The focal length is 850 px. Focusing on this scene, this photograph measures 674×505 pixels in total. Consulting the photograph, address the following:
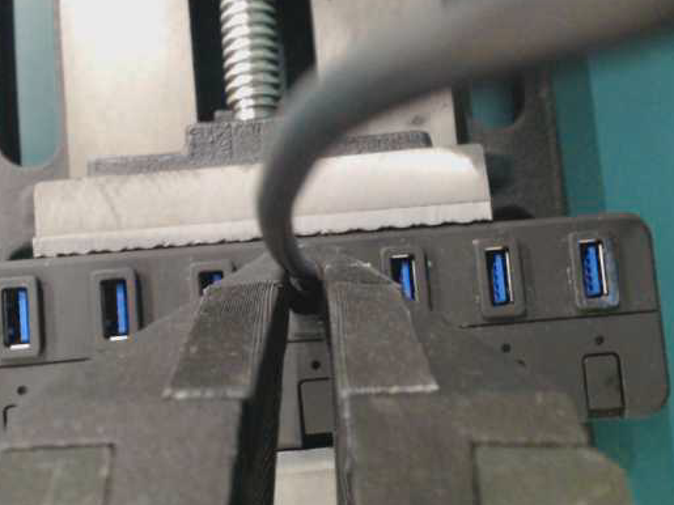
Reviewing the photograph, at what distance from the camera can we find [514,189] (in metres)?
0.234

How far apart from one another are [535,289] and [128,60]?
11.5 centimetres

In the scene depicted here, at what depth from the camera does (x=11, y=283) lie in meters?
0.180

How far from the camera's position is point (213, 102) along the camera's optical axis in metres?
0.226

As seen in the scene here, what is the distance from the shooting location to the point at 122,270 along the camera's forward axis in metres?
0.182

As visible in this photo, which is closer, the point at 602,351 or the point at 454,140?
the point at 602,351

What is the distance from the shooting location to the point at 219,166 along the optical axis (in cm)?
18.8

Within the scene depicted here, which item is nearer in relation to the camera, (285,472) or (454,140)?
(285,472)

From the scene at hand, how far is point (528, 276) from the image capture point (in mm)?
187

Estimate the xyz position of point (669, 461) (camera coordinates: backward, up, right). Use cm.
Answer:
(-23.9, -5.9, 9.3)

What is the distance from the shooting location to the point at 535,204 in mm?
234

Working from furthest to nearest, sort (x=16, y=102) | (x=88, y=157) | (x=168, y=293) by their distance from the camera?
(x=16, y=102) > (x=88, y=157) > (x=168, y=293)

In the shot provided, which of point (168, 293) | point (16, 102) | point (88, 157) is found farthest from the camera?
point (16, 102)

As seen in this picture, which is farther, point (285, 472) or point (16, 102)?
point (16, 102)

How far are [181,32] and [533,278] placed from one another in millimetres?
107

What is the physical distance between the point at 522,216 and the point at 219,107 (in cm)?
8.8

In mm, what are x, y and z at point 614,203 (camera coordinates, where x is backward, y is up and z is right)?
(-246, 14, 80)

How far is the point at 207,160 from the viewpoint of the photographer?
7.53 inches

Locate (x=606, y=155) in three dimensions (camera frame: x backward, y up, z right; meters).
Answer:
(-0.248, 0.028, 0.078)

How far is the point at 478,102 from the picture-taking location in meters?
0.249

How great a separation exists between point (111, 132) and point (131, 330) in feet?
0.190

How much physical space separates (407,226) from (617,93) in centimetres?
9.7

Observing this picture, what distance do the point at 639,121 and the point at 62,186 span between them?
16.3 centimetres
